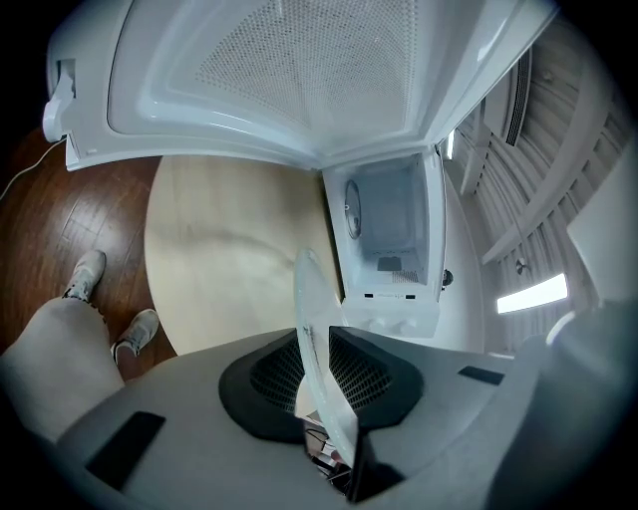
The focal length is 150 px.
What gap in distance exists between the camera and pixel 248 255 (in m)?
0.167

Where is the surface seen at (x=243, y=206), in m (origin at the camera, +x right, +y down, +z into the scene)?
(-0.088, -0.056, 0.161)

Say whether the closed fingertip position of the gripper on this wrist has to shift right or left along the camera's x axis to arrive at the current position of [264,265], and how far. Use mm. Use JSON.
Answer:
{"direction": "left", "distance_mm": 78}

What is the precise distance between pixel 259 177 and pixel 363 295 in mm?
349

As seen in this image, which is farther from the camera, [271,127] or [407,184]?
[407,184]

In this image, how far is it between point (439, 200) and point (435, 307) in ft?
0.764

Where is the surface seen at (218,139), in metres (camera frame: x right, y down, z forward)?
(-0.086, -0.098, 0.096)

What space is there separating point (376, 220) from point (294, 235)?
0.381 metres

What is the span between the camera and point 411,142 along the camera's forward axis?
186 millimetres

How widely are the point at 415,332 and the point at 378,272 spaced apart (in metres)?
0.189

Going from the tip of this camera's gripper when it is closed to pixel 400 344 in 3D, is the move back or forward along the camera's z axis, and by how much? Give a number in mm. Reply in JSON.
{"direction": "back", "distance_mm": 40}

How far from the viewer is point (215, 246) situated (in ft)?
0.432

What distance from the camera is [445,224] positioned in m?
0.239

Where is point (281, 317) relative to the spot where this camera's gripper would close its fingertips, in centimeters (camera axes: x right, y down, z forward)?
(-6.3, 4.1, 10.1)

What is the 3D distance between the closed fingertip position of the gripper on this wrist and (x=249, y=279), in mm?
108

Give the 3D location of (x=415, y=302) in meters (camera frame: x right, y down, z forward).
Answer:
(0.230, 0.115, 0.315)

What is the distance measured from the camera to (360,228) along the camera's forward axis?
0.499 meters

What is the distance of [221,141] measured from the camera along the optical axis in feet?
0.329

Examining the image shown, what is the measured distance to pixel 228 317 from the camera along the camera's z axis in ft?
0.454

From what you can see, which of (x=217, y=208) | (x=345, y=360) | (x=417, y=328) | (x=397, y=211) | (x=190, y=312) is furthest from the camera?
(x=397, y=211)

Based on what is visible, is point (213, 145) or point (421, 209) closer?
point (213, 145)

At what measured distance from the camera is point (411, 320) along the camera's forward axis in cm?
30.8

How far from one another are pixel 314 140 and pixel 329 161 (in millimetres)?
93

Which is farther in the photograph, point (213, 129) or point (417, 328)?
point (417, 328)

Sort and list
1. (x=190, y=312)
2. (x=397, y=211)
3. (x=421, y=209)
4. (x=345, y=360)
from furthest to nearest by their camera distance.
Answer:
(x=397, y=211), (x=421, y=209), (x=190, y=312), (x=345, y=360)

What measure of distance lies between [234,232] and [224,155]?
0.084m

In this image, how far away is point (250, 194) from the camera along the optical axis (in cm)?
16.9
